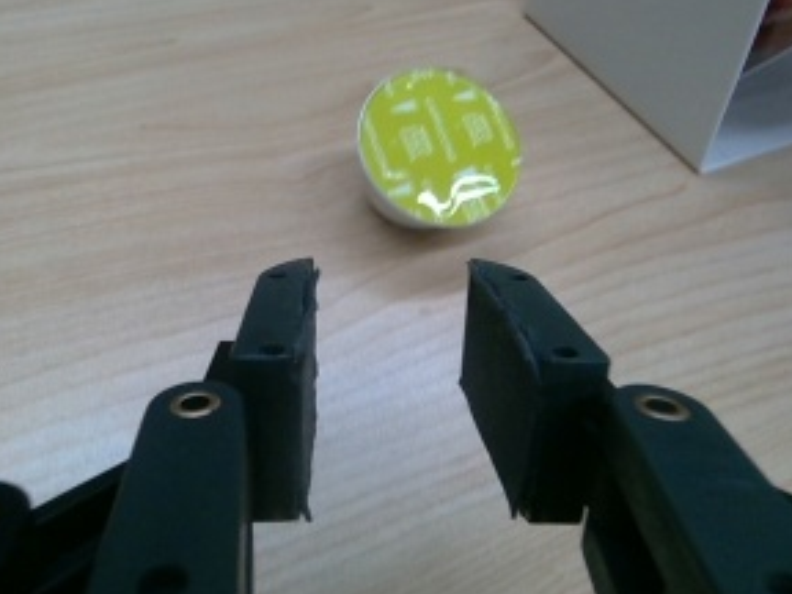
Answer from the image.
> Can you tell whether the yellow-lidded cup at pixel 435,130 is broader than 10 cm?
no
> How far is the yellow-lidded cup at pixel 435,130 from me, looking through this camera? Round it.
around 19 cm
